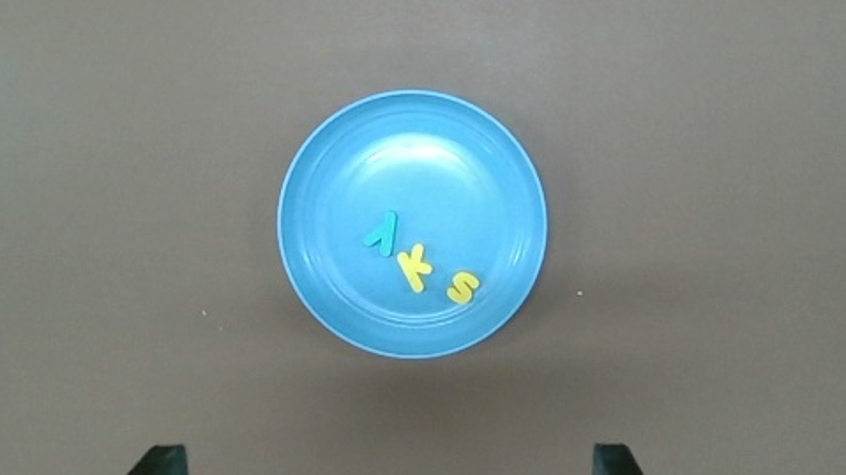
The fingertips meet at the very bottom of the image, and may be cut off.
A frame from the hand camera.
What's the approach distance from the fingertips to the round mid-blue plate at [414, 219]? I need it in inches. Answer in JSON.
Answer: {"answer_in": 14.1}
